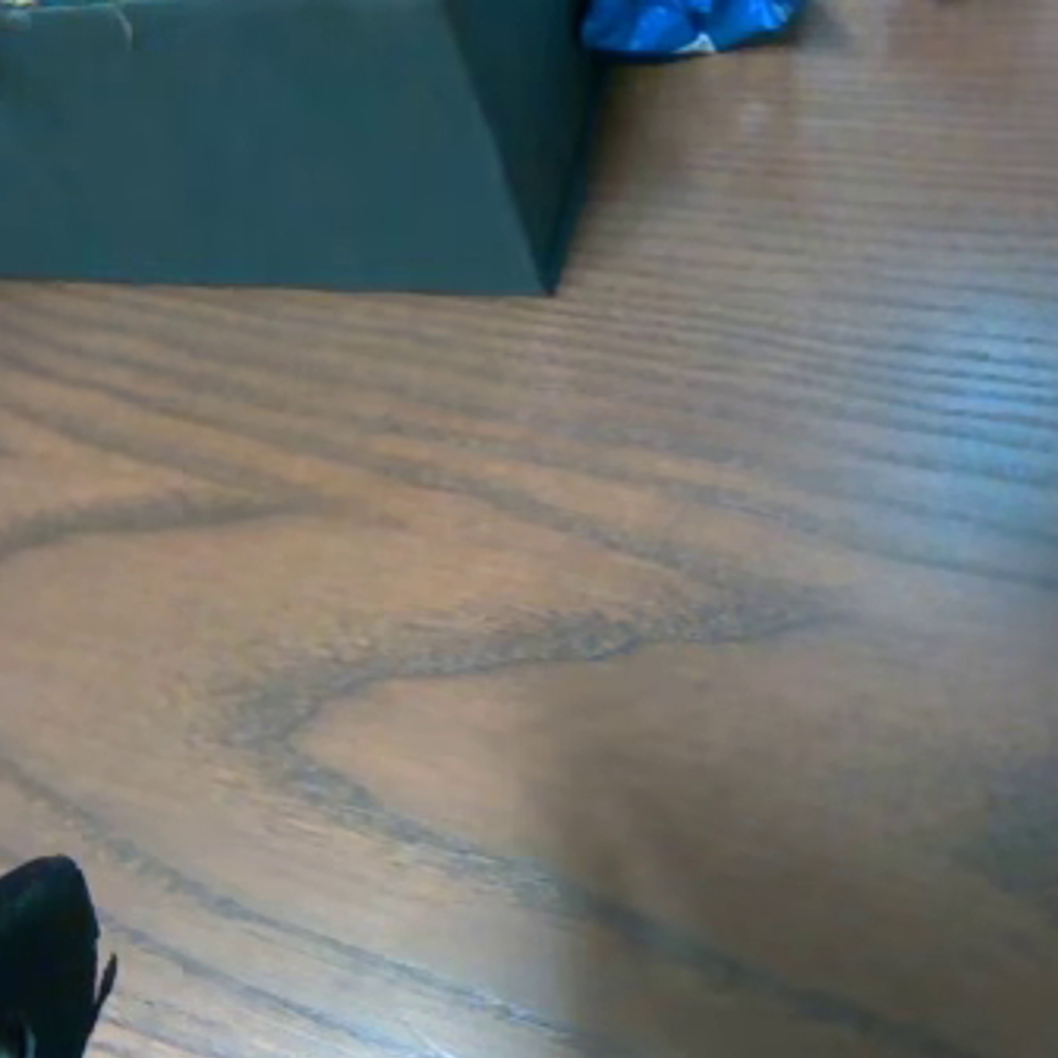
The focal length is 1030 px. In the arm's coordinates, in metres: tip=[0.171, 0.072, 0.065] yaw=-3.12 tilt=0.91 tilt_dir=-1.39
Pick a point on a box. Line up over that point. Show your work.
Box: pixel (303, 143)
Where the gripper would land: (672, 995)
Error right in the image ≈ -0.060 m
Error up in the image ≈ 0.147 m
Image right, in the arm's axes = (cos(yaw), sin(yaw)) = (cos(-3.12), sin(-3.12)) = (-1.000, -0.022)
Image up, in the arm's axes = (-sin(yaw), cos(yaw)) = (0.022, -1.000)
Move = error right * image right + error up * image up = -0.060 * (-1.000, -0.022) + 0.147 * (0.022, -1.000) = (0.063, -0.146) m
New position = tip + move = (0.171, 0.072) + (0.063, -0.146) = (0.234, -0.074) m
Distance to move = sqrt(0.063^2 + (-0.146)^2) = 0.159 m
Lined up already (within 0.02 m)? 0.159 >= 0.02, so no
